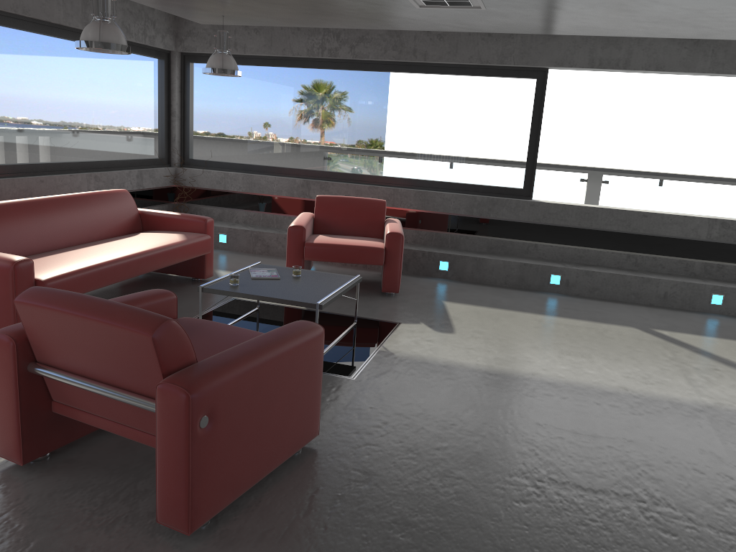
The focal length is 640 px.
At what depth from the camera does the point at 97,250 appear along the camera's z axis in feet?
17.4

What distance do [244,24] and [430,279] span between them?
3447 mm

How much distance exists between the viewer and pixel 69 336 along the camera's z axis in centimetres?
267

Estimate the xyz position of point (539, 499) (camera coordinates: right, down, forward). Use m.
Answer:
(0.81, 1.06, 3.03)

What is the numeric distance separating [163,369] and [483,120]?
5.96 meters

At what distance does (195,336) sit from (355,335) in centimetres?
202

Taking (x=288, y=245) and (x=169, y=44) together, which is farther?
(x=169, y=44)

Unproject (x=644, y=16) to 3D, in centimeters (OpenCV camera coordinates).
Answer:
(212, -200, 490)

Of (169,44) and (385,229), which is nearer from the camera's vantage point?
(385,229)

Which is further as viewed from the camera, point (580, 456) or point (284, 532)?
point (580, 456)

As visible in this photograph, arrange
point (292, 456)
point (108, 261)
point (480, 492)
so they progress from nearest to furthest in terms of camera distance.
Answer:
point (480, 492) < point (292, 456) < point (108, 261)

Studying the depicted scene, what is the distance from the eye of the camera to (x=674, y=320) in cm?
636

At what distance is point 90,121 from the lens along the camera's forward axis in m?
7.14

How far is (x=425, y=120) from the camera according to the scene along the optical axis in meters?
7.77

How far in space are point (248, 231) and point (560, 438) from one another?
535cm

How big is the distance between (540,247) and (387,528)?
5.36 metres

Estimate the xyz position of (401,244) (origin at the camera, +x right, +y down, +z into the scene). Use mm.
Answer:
(335, -321, 6397)

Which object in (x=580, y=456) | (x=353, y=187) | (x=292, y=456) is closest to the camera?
(x=292, y=456)

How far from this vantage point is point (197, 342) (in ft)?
10.9

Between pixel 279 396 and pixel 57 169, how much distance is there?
499 cm

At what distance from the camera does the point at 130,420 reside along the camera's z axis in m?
2.77

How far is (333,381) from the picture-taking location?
4.25 m

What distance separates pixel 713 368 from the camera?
16.5ft
